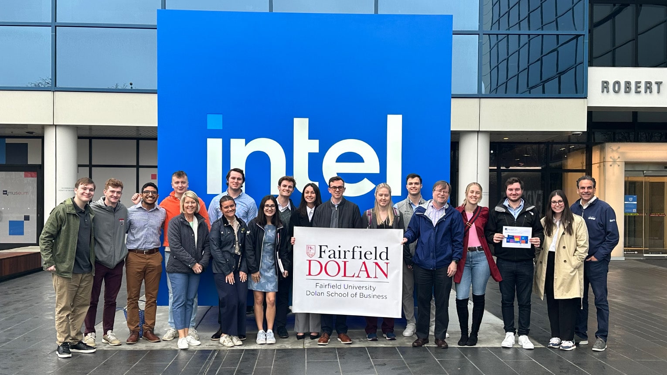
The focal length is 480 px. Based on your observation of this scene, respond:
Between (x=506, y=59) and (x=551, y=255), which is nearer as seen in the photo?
(x=551, y=255)

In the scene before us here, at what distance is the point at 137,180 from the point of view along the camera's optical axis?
13.9m

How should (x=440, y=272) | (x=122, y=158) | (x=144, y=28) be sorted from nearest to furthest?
(x=440, y=272) < (x=144, y=28) < (x=122, y=158)

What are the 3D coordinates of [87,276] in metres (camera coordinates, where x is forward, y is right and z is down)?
(5.20, -2.67, 0.97)

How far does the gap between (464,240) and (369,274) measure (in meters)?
1.16

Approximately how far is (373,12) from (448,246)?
26.4ft

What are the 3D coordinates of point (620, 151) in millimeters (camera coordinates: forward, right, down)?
(13812, 8298, -1040)

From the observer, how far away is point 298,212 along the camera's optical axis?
574cm

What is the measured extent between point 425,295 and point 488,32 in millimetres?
8482

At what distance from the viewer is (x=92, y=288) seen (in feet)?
17.6

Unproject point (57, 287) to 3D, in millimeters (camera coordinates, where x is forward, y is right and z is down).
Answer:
(4965, -2865, 1035)

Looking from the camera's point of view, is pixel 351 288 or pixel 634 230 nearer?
pixel 351 288

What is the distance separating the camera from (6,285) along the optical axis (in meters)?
9.53

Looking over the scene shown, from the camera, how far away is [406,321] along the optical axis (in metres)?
6.40

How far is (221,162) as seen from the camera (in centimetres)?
630

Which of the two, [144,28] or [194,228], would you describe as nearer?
[194,228]

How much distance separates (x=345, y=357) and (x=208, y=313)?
2787 millimetres

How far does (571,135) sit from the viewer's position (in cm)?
1385

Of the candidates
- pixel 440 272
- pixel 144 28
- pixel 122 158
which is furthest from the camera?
pixel 122 158

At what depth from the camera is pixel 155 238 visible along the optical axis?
5.55 meters

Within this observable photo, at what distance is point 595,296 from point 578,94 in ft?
25.3

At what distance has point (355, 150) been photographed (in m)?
6.35

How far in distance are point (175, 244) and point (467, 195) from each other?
3345 millimetres
